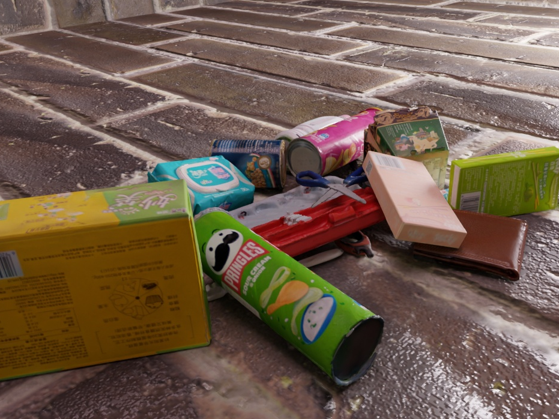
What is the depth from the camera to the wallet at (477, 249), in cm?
66.9
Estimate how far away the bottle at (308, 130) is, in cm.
95.7
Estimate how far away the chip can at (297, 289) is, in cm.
54.9
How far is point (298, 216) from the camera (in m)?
0.693
